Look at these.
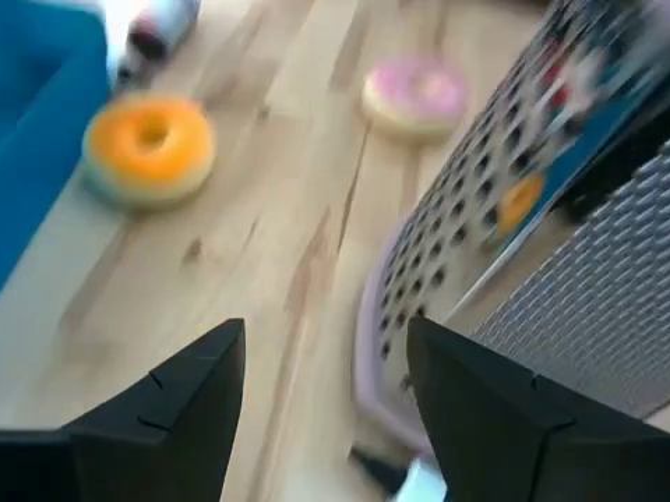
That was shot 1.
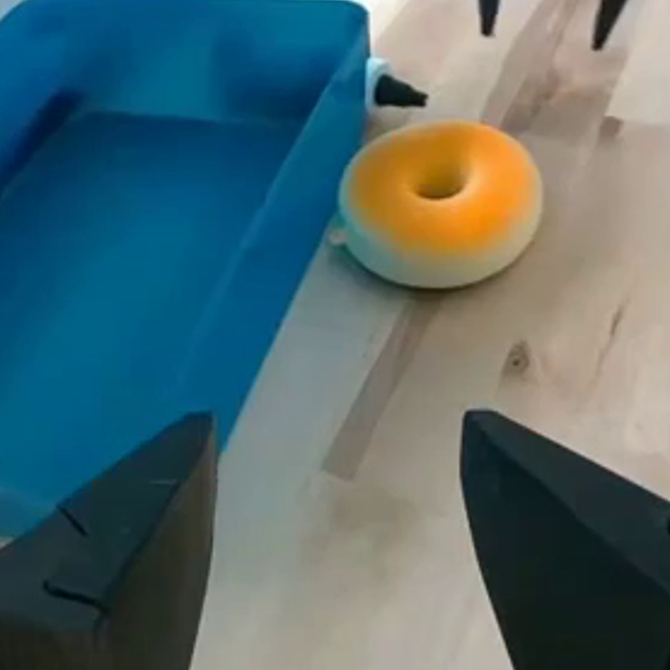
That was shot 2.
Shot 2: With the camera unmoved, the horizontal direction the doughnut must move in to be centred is left.
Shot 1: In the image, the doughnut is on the left.
